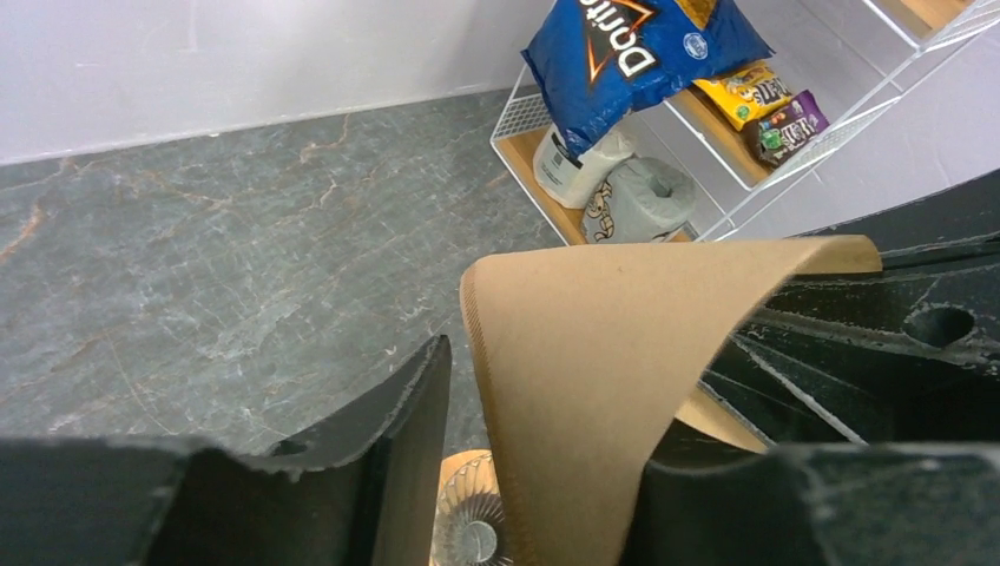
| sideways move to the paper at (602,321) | right by 20 mm |
